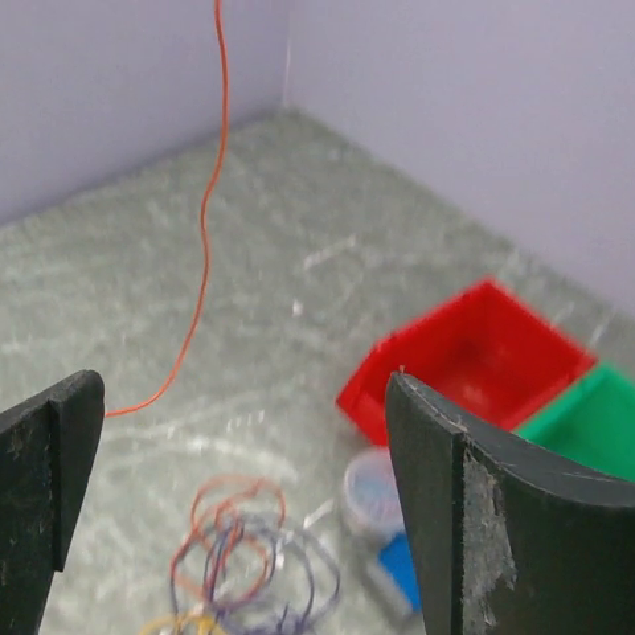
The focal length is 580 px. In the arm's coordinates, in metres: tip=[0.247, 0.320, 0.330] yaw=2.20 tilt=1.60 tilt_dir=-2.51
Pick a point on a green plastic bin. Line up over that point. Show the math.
Green plastic bin: pixel (602, 426)
Going straight down, the gripper lands: below the picture
Error right in the picture ≈ 0.290 m
Error up in the picture ≈ 0.165 m
Picture right, in the arm's axes = (cos(yaw), sin(yaw)) = (cos(2.20), sin(2.20)) = (-0.589, 0.808)
Picture up, in the arm's axes = (-sin(yaw), cos(yaw)) = (-0.808, -0.589)
Move = error right × picture right + error up × picture up = 0.290 × (-0.589, 0.808) + 0.165 × (-0.808, -0.589) = (-0.304, 0.137) m
Goal = tip + move = (0.247, 0.320) + (-0.304, 0.137) = (-0.057, 0.457) m
Distance to move = √((-0.304)² + 0.137²) = 0.333 m
Lined up before the move (within 0.02 m)? 0.333 ≥ 0.02, so no
